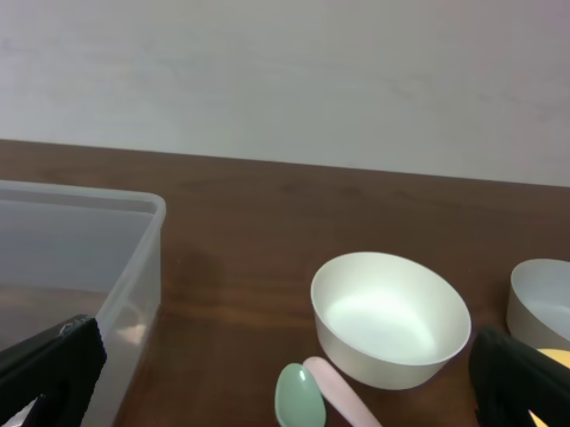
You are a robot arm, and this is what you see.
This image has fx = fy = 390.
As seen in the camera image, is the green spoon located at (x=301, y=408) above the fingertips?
No

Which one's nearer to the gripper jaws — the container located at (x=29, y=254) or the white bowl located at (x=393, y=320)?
The white bowl

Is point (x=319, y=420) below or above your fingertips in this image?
Below

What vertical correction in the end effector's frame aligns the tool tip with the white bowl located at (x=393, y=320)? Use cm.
Down: 15.7 centimeters

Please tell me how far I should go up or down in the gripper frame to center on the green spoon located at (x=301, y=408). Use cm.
Down: 15.6 centimeters

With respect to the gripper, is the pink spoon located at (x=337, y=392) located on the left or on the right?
Right

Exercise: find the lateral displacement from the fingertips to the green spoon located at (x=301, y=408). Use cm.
Right: 1.3 centimeters

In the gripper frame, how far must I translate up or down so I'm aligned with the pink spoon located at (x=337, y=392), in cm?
Down: 15.7 centimeters

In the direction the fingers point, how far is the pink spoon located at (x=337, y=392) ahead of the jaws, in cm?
12.2 centimeters

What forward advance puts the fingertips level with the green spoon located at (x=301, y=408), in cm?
10.8 centimeters

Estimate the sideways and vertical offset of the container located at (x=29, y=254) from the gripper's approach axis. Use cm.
Left: 21.5 centimeters, down: 9.7 centimeters

